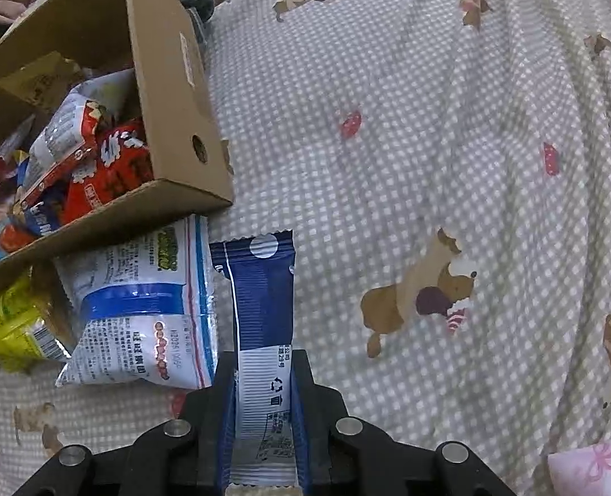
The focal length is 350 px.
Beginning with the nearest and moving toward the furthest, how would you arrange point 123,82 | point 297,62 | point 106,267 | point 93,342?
point 93,342 → point 106,267 → point 123,82 → point 297,62

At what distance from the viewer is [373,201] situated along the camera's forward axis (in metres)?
0.19

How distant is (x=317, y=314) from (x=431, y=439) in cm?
8.9

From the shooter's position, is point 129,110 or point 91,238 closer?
point 91,238

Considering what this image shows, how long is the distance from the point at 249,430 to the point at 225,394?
0.064ft

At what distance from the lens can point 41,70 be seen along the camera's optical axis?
15.7cm

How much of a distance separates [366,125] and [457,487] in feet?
0.67

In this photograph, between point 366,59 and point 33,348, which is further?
point 366,59

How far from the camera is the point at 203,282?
192 millimetres

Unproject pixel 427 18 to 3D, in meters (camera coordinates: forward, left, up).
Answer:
(0.220, -0.102, 0.182)

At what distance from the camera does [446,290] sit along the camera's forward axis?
0.550ft

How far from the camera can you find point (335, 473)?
6.2 cm

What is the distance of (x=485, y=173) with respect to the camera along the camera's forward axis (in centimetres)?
17.6

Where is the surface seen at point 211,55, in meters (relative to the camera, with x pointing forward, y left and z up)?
(0.280, 0.082, 0.182)

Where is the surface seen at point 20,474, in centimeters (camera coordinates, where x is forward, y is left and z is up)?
(17.1, 23.9, -19.3)

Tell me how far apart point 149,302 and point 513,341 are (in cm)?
18.8

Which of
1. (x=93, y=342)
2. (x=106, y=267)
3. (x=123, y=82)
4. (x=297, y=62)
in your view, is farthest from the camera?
(x=297, y=62)

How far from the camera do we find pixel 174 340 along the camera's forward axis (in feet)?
0.55

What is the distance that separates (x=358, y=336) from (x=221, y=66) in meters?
0.25

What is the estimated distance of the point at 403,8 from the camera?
23.1 cm

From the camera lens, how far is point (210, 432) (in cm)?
7.1

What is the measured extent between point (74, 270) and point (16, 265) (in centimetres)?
4.3

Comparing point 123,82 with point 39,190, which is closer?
point 39,190
